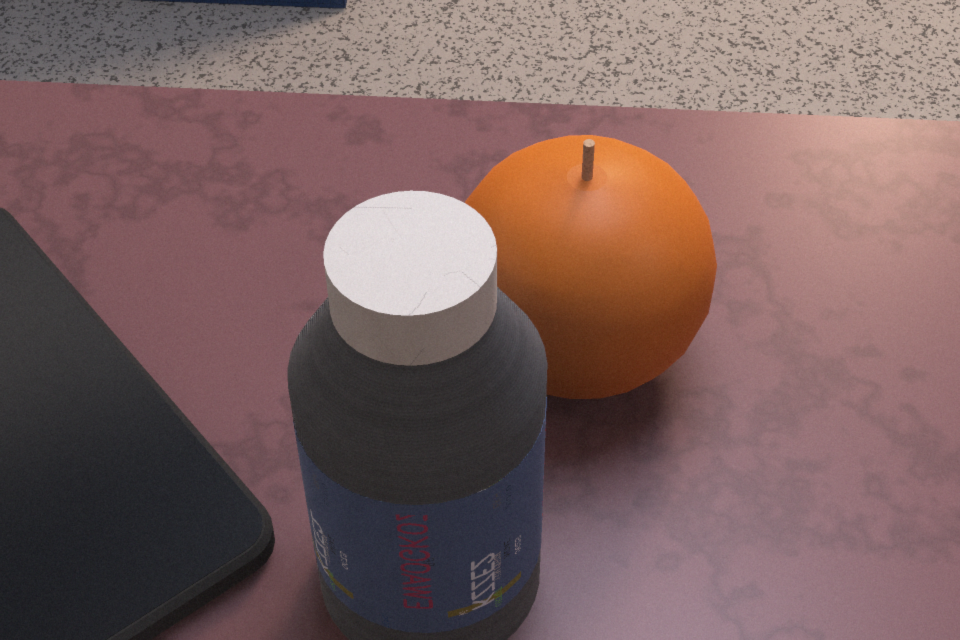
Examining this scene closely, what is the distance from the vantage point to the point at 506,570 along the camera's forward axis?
0.309 metres

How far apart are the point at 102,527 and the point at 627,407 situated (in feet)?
0.413

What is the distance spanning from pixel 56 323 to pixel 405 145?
0.367ft

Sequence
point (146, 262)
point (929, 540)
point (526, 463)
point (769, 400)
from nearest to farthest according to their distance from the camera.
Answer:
point (526, 463) < point (929, 540) < point (769, 400) < point (146, 262)

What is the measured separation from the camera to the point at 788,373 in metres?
0.379

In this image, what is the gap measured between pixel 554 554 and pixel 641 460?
0.034m

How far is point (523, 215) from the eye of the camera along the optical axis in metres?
0.339

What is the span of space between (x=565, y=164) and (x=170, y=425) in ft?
0.362

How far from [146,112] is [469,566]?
0.205 m

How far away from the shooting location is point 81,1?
152.3cm

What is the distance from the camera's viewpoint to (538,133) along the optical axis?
43.8cm

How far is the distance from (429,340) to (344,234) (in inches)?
0.98

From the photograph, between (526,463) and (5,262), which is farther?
(5,262)

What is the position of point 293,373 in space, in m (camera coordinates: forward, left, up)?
(0.285, 0.035, -0.010)

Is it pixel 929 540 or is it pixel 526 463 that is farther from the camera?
pixel 929 540

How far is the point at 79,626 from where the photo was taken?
324 mm

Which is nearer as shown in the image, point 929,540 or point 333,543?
point 333,543

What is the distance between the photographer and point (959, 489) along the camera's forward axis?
0.355m

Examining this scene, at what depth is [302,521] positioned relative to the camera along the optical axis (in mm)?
351

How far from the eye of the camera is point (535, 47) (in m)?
1.468

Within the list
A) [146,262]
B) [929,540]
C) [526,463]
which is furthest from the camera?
[146,262]

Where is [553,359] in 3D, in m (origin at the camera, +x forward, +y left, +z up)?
(0.342, -0.016, -0.009)

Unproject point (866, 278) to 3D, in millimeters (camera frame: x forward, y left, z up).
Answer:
(399, -100, 11)
